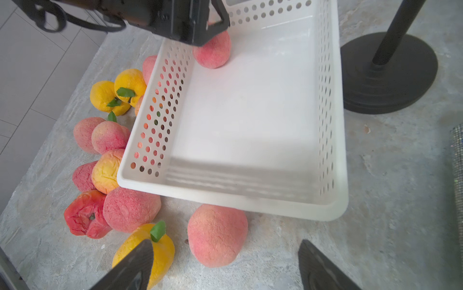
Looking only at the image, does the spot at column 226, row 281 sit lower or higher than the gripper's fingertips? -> The spot at column 226, row 281 is lower in the image.
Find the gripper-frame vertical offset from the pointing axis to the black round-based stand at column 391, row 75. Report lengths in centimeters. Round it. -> You'd move 8cm up.
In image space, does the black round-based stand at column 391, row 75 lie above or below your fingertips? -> The black round-based stand at column 391, row 75 appears above the fingertips in the picture.
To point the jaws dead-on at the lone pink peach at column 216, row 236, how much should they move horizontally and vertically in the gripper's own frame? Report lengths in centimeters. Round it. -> The gripper should go 1cm to the left and 6cm down.
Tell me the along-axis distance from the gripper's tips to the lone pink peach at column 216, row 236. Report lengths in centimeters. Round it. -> 5cm ahead.
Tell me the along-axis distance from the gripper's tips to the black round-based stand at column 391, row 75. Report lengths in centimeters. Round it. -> 16cm ahead.
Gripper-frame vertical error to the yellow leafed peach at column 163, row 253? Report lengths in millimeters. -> The gripper should go 114mm down.
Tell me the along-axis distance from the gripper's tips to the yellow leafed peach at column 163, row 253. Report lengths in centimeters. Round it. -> 7cm ahead.
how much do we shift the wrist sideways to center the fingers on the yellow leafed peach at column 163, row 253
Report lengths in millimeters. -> 80mm to the left, approximately.
